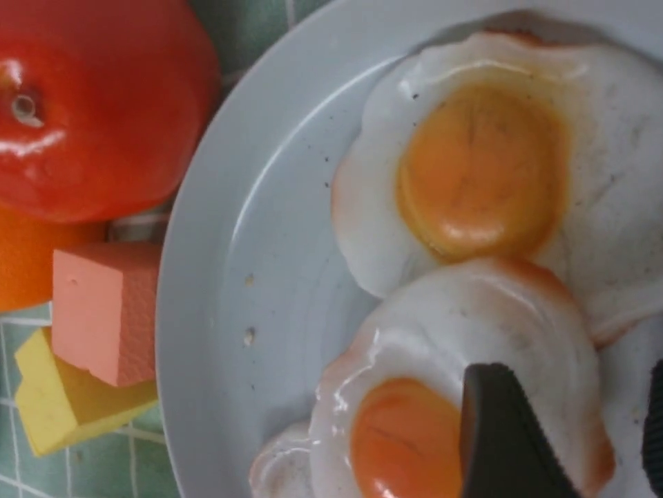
Question: Measure how far the surface at (255, 413) and the surface at (404, 79) are from each other.
[A] 4.2 inches [B] 9.0 inches
Answer: A

Question: Measure how far the surface at (655, 389) and the surface at (333, 382) are from each other.
[A] 2.8 inches [B] 5.7 inches [C] 0.7 inches [D] 1.4 inches
Answer: A

Question: Measure how far the surface at (88, 424) and the surface at (273, 171) are from each other.
[A] 2.6 inches [B] 4.1 inches [C] 6.3 inches
Answer: B

Question: the depth at the surface at (404, 79)?
[A] 5.6 inches [B] 3.3 inches
Answer: A

Question: Please report the distance between the lens and the surface at (655, 389).
[A] 5.8 inches [B] 8.4 inches [C] 4.0 inches [D] 12.0 inches
Answer: C

Question: Camera distance of the surface at (88, 424)?
[A] 7.9 inches [B] 16.3 inches [C] 33.7 inches
Answer: A

